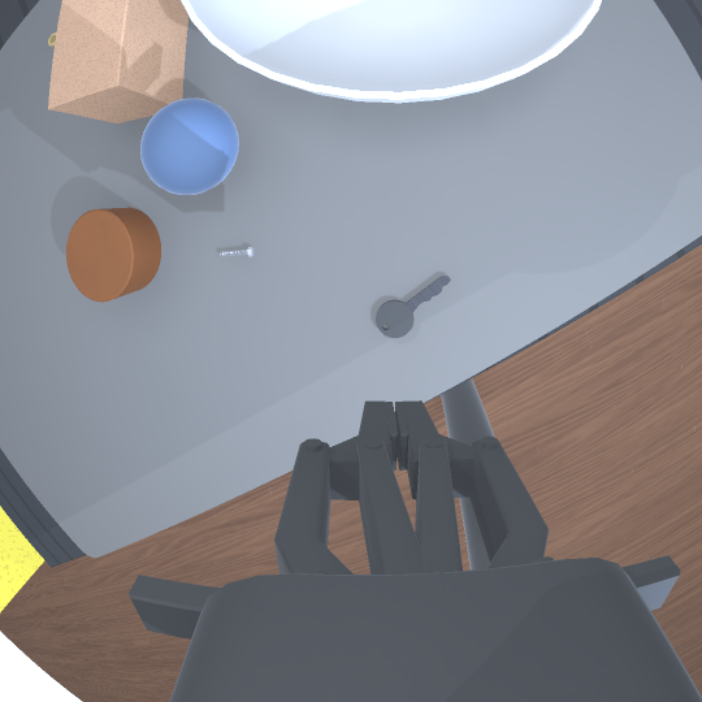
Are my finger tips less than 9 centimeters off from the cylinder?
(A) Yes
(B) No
B
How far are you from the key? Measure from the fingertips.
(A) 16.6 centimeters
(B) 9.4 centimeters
B
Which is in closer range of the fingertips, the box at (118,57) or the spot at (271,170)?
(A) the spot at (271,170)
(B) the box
A
